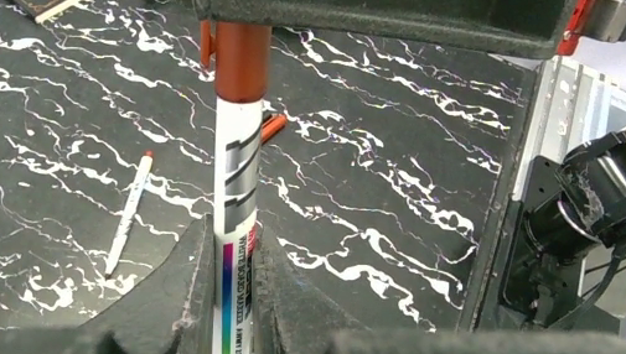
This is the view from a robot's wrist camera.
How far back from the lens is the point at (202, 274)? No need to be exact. I'd estimate 0.10 m.
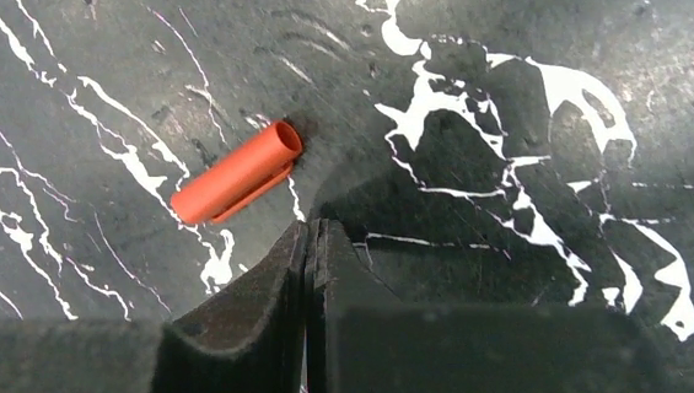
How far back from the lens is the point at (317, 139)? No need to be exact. I'd estimate 0.14 m.
